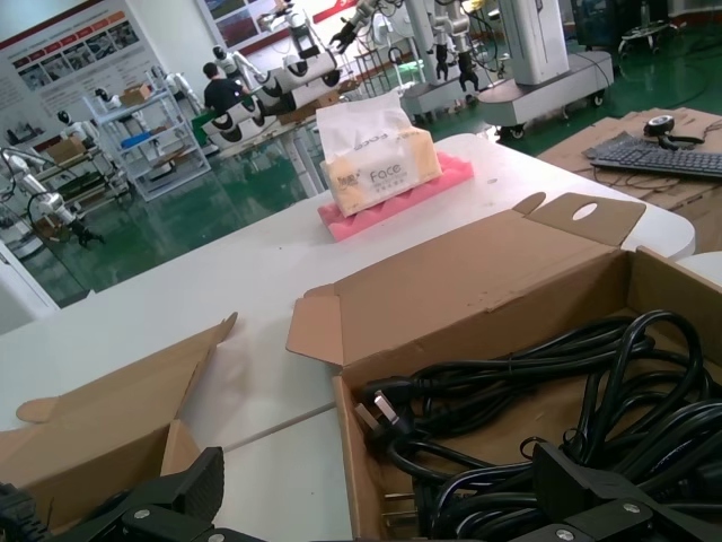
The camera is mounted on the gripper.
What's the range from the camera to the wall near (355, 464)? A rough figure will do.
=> 26 centimeters
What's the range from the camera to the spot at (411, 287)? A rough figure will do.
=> 43 centimeters
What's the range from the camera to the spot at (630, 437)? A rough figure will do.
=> 25 centimeters
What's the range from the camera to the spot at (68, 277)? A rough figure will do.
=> 377 centimeters
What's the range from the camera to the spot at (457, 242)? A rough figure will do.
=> 49 centimeters
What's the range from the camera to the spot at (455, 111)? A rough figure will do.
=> 312 centimeters
